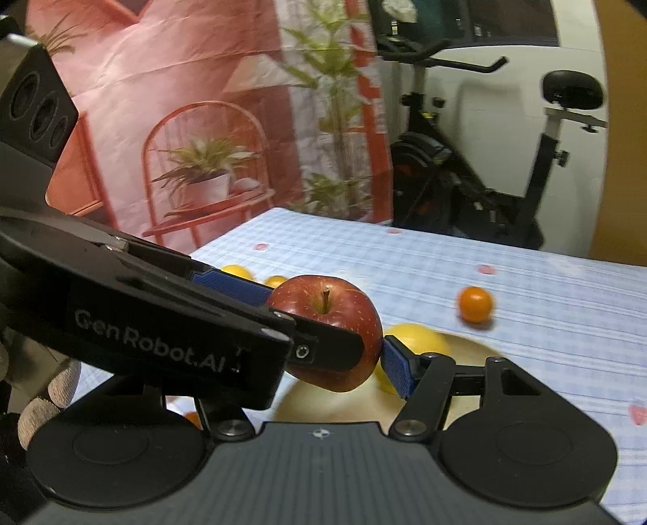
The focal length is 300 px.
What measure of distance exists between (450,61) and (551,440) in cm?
136.4

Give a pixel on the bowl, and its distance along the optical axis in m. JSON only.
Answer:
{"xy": [468, 349], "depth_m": 0.226}

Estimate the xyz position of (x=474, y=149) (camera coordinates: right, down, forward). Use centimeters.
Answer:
(69.1, -54.2, 116.2)

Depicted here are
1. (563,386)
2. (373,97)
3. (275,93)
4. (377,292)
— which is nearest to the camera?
(563,386)

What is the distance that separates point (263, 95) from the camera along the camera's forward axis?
2.705ft

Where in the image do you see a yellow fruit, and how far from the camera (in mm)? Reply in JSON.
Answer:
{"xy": [420, 339], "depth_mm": 198}

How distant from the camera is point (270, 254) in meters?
0.460

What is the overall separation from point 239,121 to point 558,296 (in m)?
0.906

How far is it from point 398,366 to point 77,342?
0.101m

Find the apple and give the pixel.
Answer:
(327, 319)

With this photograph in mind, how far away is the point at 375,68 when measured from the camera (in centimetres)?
95.4

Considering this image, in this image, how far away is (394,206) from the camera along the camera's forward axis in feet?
4.393

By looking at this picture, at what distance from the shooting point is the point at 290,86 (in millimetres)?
851

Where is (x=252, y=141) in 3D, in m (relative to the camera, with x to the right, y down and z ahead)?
(-0.218, -0.401, 0.873)

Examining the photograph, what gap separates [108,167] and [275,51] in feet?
2.037

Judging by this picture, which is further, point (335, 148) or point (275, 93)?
point (335, 148)

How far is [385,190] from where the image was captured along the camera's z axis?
1198mm

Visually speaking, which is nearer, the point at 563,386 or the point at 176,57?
the point at 563,386

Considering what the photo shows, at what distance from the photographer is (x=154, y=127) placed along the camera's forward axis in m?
0.700

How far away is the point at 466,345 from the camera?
228mm
